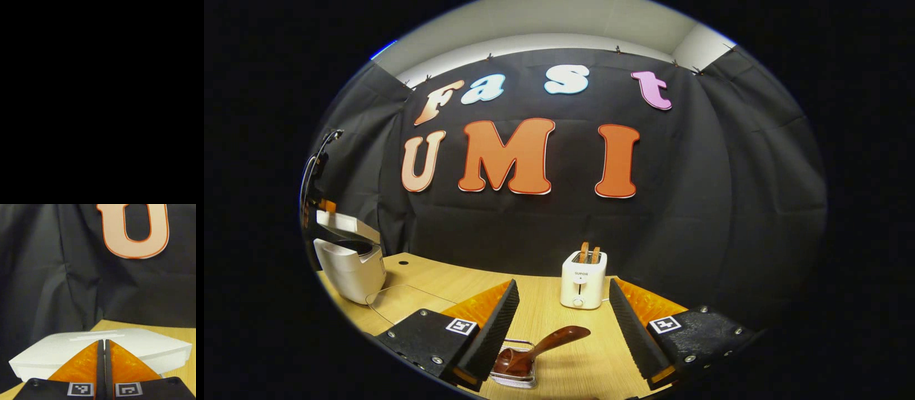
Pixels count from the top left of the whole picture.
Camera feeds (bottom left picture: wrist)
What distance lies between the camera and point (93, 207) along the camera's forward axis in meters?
0.60

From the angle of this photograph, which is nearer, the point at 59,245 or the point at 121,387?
the point at 121,387

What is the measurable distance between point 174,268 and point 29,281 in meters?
0.66

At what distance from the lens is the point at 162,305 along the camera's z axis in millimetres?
613

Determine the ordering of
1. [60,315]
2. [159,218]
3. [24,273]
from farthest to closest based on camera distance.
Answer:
[60,315], [24,273], [159,218]

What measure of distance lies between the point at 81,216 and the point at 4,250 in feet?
1.55

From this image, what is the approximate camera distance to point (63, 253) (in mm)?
770

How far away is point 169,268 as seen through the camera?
0.50 metres

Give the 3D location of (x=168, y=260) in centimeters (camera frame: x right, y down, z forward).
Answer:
(27.4, -17.5, 49.2)

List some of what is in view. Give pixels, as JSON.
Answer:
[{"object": "lid", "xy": [139, 348]}]

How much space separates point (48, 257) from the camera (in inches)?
28.00

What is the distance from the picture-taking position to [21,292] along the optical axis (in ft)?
2.07

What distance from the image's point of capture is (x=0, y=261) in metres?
0.51

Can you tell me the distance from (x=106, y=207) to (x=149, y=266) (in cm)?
37.1

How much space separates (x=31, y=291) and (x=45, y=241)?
316 millimetres

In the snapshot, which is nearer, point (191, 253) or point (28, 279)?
point (191, 253)

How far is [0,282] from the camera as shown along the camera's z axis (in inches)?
20.92

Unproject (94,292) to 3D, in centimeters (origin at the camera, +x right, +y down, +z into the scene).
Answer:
(-1.8, -6.4, 82.2)
